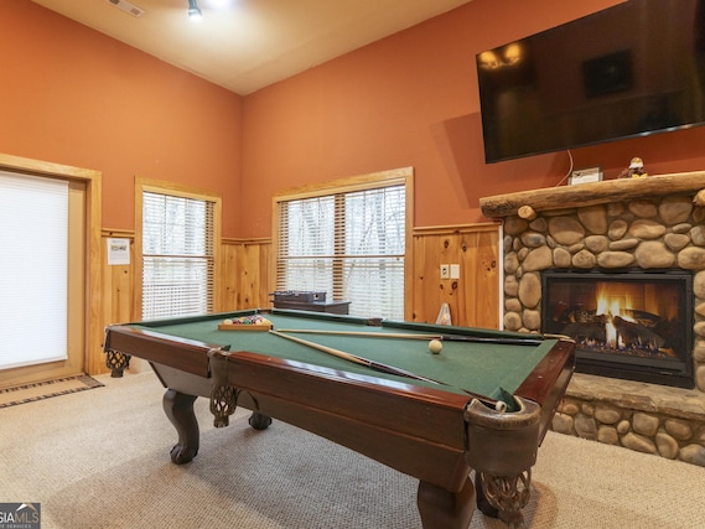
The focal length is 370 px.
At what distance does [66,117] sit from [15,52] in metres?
0.53

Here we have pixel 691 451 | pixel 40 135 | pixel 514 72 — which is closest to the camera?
pixel 691 451

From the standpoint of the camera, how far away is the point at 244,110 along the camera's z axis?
15.6ft

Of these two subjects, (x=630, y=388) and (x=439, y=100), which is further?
(x=439, y=100)

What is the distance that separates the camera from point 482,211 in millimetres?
2804

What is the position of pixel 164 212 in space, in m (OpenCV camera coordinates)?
(-2.04, -0.56, 4.04)

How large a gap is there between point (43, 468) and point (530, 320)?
3077 millimetres

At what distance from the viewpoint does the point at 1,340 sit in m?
3.11

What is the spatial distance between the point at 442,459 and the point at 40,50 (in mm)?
4309

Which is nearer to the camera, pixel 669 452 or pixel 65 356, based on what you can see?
pixel 669 452

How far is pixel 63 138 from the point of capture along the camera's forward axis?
131 inches

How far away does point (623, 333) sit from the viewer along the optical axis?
246cm

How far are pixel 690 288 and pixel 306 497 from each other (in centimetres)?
249

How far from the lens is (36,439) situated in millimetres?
2260

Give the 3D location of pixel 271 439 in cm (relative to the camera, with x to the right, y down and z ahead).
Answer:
(-50, 108, 230)

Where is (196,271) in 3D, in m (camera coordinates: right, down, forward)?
(-1.82, 0.09, 4.35)

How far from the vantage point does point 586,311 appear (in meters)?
2.57

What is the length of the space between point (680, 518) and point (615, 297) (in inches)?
52.2

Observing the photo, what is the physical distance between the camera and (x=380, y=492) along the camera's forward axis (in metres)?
1.75

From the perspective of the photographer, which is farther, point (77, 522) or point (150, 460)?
point (150, 460)

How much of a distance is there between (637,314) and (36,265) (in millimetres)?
4724

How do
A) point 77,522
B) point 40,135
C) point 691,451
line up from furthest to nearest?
point 40,135 > point 691,451 > point 77,522

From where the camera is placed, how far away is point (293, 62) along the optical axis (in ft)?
13.1
